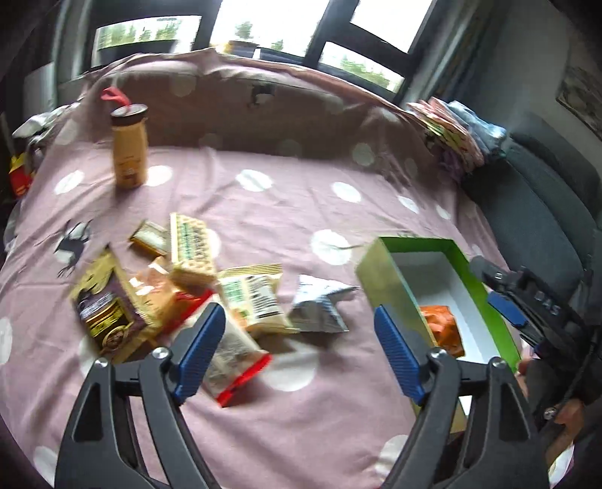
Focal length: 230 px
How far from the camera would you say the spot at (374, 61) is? The spot at (374, 61) is at a depth of 101.3 cm.
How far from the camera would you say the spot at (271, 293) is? The spot at (271, 293) is at a depth of 23.3 cm.
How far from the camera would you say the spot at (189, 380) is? The spot at (189, 380) is at a depth of 6.8 cm.
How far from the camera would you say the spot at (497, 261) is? The spot at (497, 261) is at a depth of 56.2 cm.
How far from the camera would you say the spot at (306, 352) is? The spot at (306, 352) is at a depth of 22.9 cm.
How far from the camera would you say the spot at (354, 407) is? The spot at (354, 407) is at a depth of 19.4 cm.
